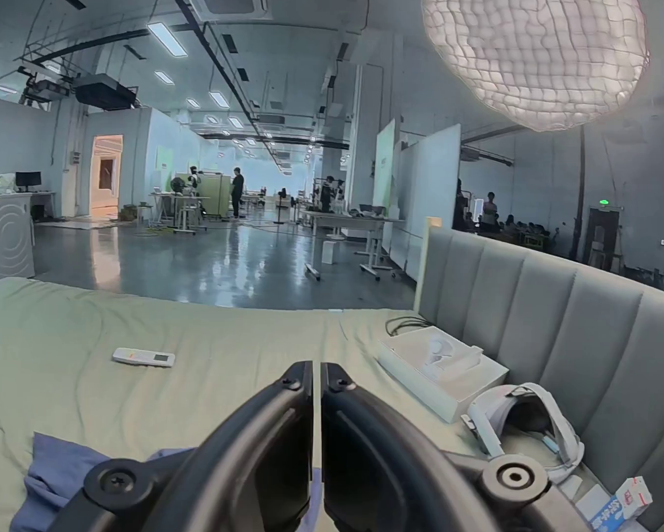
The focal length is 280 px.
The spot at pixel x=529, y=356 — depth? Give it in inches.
21.1in
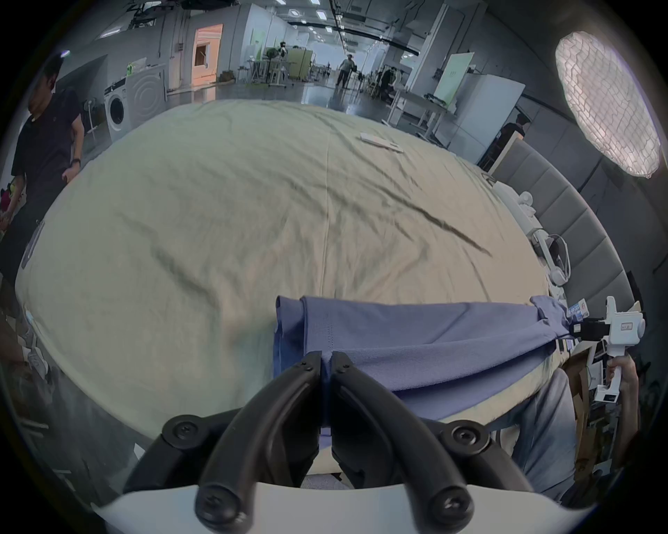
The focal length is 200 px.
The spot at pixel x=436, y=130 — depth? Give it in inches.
128.8in
